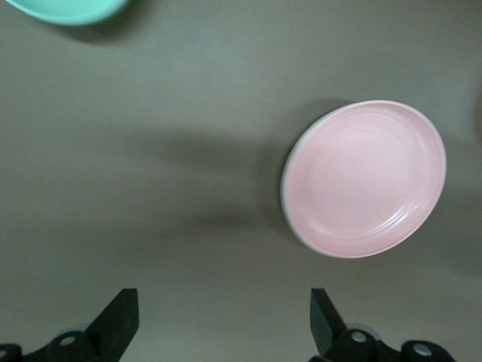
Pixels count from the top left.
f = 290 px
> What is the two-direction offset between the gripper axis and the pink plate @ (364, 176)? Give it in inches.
6.4 to the right, 2.1 up
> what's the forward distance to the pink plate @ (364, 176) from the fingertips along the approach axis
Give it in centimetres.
20.8
